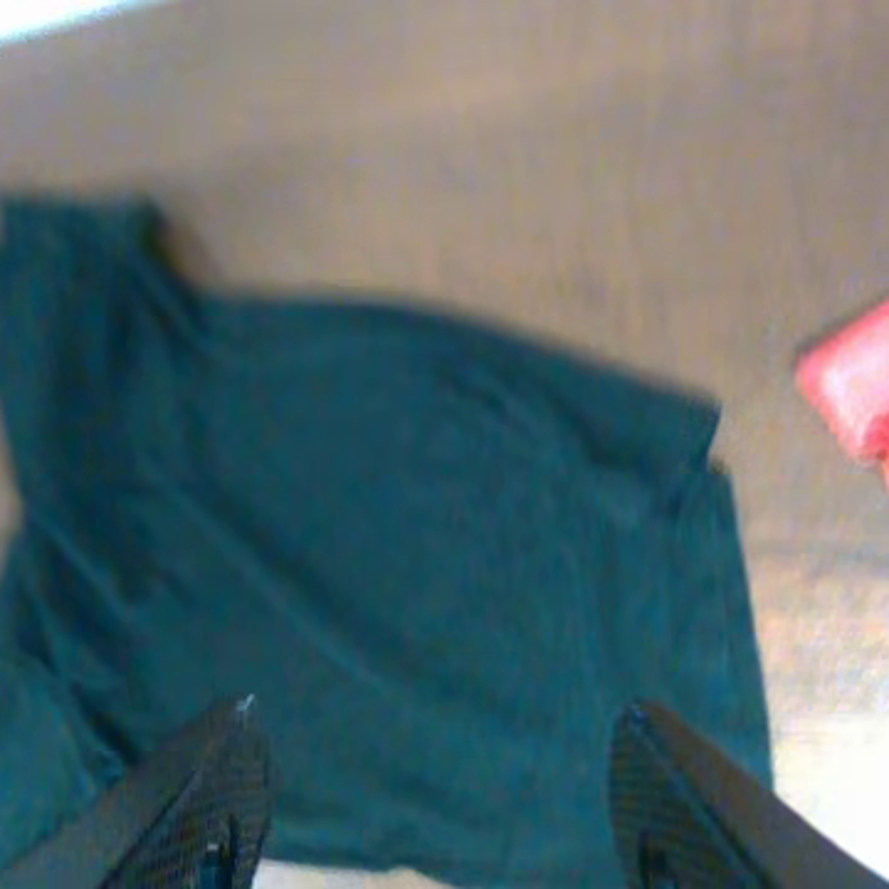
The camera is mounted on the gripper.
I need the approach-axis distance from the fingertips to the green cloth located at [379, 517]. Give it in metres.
Close to 0.315 metres.
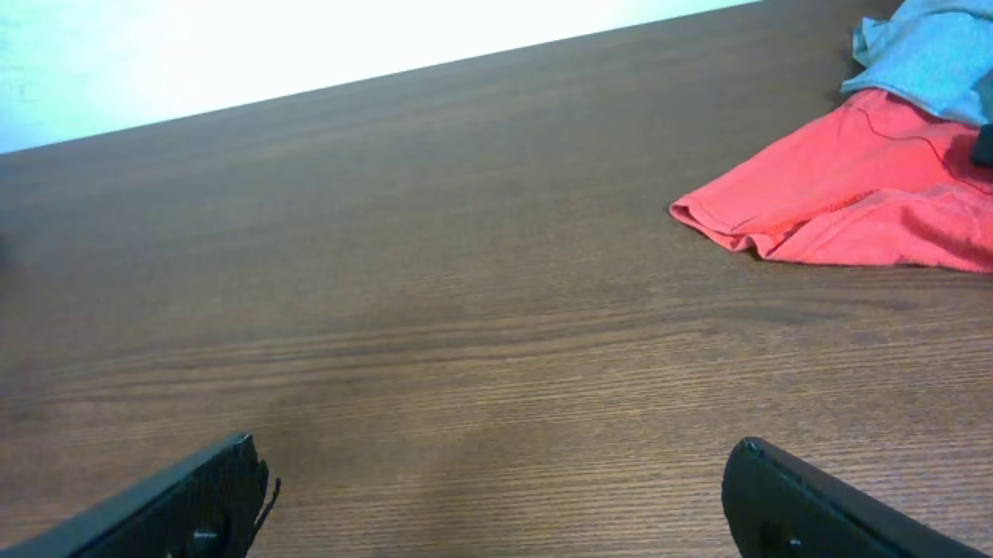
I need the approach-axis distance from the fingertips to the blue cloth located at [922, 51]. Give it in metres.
Close to 0.312 metres.
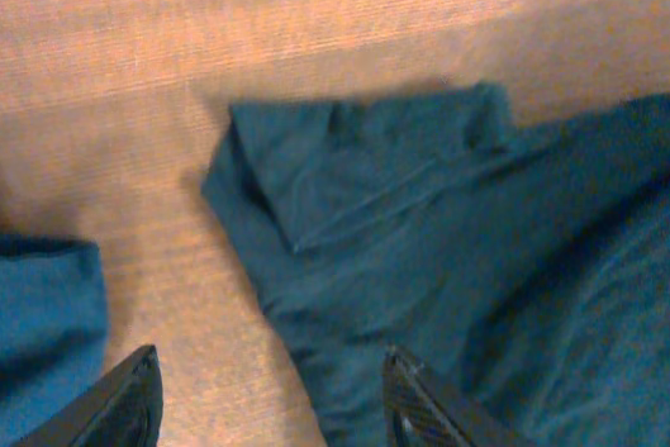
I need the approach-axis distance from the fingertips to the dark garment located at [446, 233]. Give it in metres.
Close to 0.121 metres.
